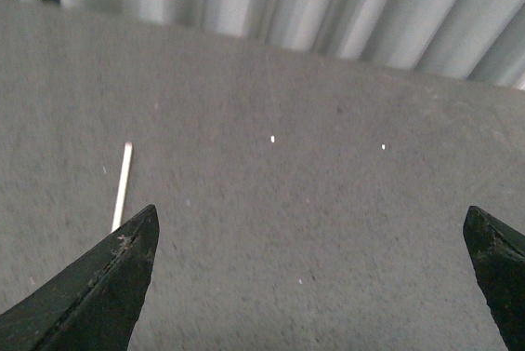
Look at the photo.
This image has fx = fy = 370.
Give the straight-line distance between the stick and the tool tip. In cm, please.

~32.0 cm.

